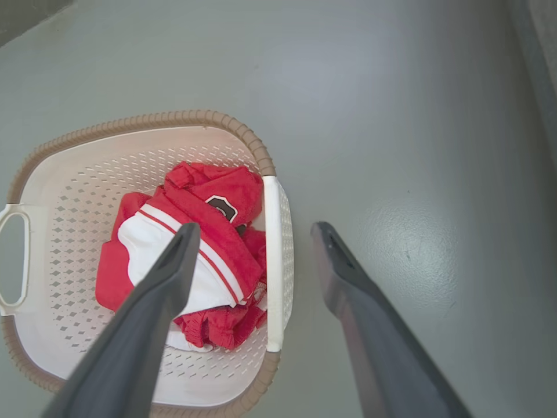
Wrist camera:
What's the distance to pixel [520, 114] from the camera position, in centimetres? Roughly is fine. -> About 23 centimetres
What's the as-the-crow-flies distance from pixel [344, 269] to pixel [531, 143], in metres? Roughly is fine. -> About 0.23 metres
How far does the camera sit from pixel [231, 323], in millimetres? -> About 210 millimetres
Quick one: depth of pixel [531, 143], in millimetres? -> About 223 millimetres
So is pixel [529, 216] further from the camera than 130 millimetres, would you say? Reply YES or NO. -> YES
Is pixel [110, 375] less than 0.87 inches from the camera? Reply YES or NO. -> NO
